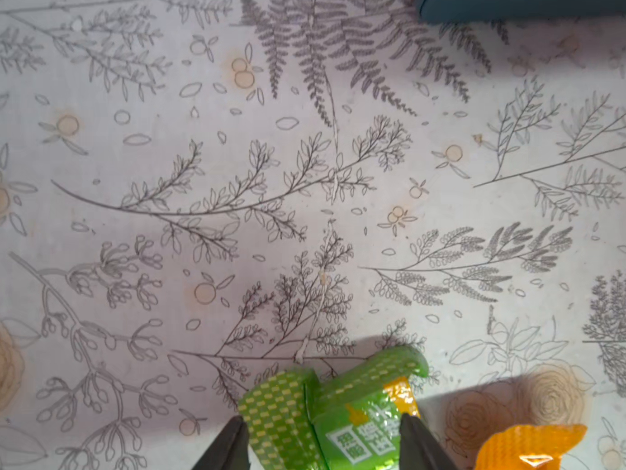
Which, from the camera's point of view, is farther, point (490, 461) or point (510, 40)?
point (510, 40)

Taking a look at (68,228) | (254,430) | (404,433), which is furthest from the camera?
(68,228)

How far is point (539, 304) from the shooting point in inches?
5.46

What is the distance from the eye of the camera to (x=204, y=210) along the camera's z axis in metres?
0.136

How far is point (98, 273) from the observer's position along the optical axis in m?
0.132

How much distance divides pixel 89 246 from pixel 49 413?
0.065m

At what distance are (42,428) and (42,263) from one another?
2.46 inches

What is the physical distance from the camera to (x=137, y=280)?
5.19 inches

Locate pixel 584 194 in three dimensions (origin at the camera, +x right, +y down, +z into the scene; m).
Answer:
(0.135, -0.018, 0.145)

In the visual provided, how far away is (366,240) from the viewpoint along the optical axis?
0.138 metres

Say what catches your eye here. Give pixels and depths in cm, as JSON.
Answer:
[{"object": "orange cookie", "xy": [521, 461], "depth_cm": 11.4}, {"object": "green cookie", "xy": [343, 438], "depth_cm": 10.7}]

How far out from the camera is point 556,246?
14.2 centimetres

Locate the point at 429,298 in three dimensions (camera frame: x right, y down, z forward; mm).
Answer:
(54, 28, 137)

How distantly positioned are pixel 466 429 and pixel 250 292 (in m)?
0.115

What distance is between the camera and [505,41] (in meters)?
0.150

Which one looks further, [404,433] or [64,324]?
[64,324]

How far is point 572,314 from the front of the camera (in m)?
0.139

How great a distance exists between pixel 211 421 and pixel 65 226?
98mm
